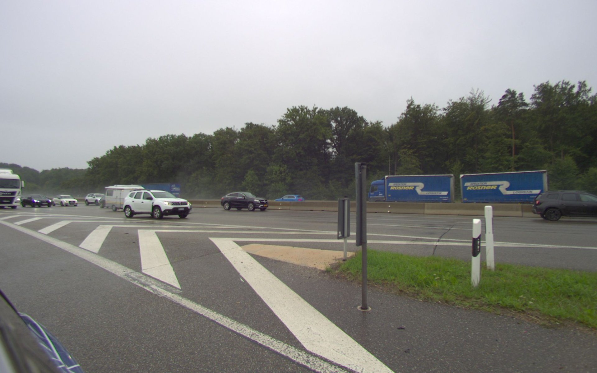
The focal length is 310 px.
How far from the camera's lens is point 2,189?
31.4m

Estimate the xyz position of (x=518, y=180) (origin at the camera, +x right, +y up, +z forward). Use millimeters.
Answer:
(23645, 526, 32722)

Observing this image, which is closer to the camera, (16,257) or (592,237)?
(16,257)

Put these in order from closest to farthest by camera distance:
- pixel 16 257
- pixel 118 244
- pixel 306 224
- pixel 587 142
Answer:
pixel 16 257
pixel 118 244
pixel 306 224
pixel 587 142

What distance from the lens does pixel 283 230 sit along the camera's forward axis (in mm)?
10931

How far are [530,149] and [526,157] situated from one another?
1.85 m

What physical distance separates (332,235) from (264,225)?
444 cm

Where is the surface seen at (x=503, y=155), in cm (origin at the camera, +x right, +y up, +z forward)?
(4045, 553, 5975)

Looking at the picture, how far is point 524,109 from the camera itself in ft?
241

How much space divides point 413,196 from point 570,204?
21526 mm

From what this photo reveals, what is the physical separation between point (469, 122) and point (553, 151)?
58.6ft

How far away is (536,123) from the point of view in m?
68.8

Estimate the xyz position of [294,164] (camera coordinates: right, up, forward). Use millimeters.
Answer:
(236, 5191, 79650)

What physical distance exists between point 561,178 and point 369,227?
3028 cm

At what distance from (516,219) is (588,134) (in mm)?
82744

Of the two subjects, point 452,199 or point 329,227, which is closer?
point 329,227

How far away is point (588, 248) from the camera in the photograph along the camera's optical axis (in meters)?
6.88

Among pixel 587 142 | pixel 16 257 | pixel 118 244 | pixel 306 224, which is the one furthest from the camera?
pixel 587 142

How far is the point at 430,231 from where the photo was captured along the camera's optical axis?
11020 millimetres

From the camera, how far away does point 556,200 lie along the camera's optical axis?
1685 centimetres

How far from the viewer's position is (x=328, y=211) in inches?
1077

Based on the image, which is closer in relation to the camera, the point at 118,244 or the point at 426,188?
the point at 118,244

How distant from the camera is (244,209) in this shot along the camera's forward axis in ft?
91.5
